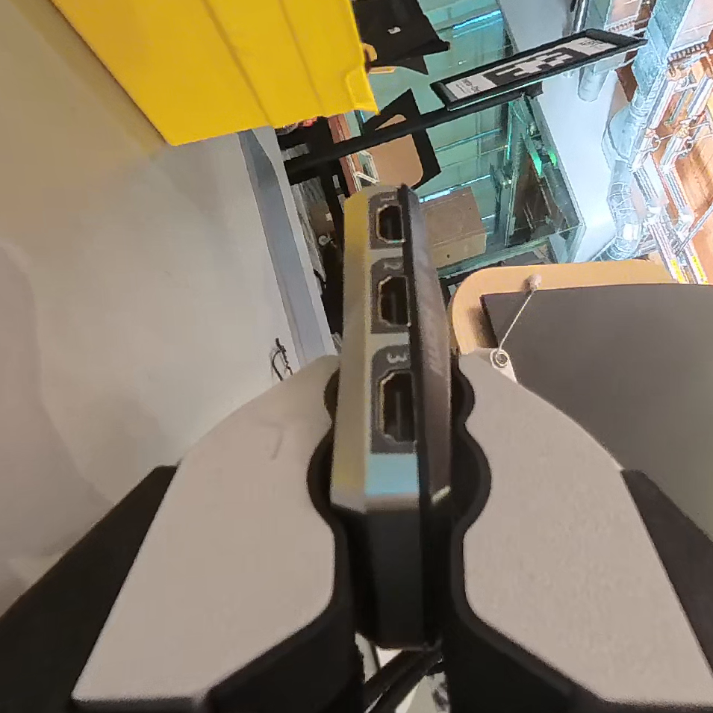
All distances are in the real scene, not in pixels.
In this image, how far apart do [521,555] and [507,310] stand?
34.7 cm

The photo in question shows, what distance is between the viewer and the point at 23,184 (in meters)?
0.179

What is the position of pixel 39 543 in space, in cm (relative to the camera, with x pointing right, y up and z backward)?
(-6.7, -4.2, -13.3)

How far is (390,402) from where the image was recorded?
3.72 inches

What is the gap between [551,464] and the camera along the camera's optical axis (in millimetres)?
92

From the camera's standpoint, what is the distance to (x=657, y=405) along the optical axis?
0.429m

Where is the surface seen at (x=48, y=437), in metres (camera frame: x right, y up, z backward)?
(-0.072, -0.021, -0.149)

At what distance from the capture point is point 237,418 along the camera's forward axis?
0.105m

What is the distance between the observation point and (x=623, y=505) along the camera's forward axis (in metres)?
0.082

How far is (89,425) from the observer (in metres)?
0.167

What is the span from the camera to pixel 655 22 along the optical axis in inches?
160.71

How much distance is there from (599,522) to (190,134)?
282mm

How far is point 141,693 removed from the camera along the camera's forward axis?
0.062 meters

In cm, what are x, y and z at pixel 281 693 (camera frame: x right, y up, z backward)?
(-0.8, -3.9, -6.6)
